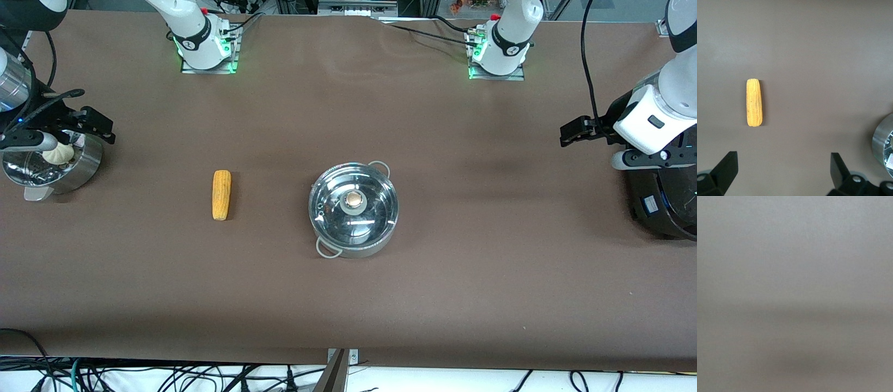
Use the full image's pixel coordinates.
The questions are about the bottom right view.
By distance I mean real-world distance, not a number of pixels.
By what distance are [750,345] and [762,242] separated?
0.636 feet

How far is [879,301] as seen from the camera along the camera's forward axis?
1.787 ft

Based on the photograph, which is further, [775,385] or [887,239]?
[775,385]

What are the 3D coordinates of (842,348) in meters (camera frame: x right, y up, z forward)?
(0.091, -0.104, 0.569)

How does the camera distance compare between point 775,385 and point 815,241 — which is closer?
point 815,241

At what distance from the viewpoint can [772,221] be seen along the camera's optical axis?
538 mm

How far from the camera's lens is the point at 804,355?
57.9cm

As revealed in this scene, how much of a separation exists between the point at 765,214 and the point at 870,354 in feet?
1.032

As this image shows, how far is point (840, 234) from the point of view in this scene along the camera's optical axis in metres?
0.530

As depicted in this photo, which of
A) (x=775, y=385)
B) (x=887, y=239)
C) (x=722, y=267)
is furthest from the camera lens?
(x=775, y=385)

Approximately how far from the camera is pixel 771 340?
0.580m

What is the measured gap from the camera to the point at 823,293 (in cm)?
55.2

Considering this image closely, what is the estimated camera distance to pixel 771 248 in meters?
0.546

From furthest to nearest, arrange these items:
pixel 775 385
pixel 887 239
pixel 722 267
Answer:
pixel 775 385 > pixel 722 267 > pixel 887 239

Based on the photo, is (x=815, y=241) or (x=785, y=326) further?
(x=785, y=326)

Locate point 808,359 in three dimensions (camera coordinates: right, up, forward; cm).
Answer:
(2.7, -12.7, 58.1)

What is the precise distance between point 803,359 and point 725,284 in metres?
0.202

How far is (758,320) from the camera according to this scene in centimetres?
57.4

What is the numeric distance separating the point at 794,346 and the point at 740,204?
0.267m

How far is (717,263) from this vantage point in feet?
1.843

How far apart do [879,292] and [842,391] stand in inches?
8.26

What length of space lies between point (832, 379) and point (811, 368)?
0.048 metres

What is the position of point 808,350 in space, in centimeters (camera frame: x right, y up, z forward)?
(2.7, -10.8, 57.6)
